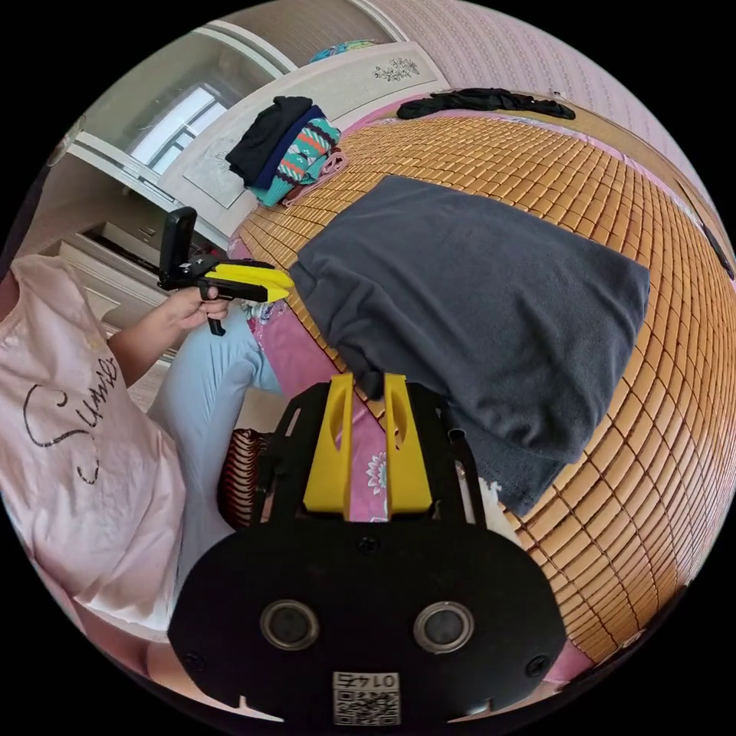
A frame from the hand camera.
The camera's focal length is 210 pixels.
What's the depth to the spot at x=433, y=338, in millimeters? 195 millimeters.
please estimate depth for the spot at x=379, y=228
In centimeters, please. 27.3 centimeters.
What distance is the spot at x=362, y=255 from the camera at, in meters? 0.271 meters.
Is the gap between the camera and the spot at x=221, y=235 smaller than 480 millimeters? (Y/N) N.
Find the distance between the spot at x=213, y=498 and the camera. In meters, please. 0.287 meters.
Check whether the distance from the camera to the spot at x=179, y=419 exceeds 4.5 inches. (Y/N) Y.
